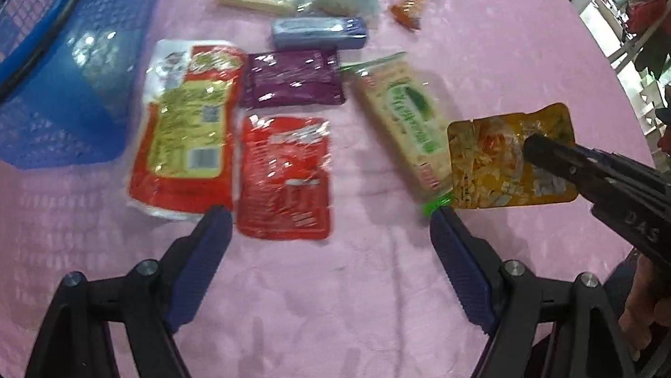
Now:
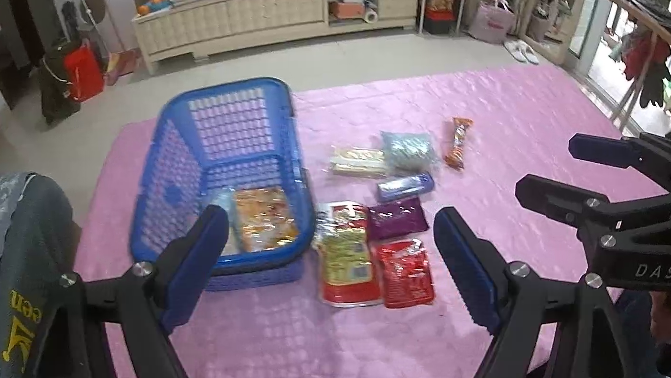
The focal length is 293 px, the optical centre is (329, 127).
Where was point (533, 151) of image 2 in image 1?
[520, 45]
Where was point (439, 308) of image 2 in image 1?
[335, 254]
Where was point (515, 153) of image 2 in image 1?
[497, 38]
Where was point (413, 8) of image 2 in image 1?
out of view
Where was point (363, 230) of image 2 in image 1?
[227, 85]
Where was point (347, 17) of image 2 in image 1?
out of view
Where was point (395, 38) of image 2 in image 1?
out of view
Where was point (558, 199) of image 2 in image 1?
on the gripper
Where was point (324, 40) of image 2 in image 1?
out of view
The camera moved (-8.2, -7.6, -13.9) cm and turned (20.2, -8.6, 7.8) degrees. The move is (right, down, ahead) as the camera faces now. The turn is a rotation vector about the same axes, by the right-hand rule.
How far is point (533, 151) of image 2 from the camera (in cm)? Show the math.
Match in image 1: (520, 45)
Lens distortion: too large to triangulate
Depth ≈ 43.3 cm
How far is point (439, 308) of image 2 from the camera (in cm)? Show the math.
Match in image 1: (335, 254)
Lens distortion: too large to triangulate
Depth ≈ 26.8 cm
